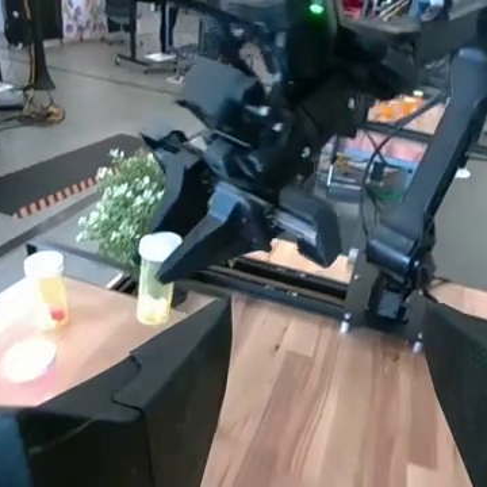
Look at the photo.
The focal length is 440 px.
lateral correction for the yellow medicine bottle near 154,279: left: 4.2 inches
the yellow medicine bottle near 154,279 forward distance from tips along the gripper's axis: 6.8 inches
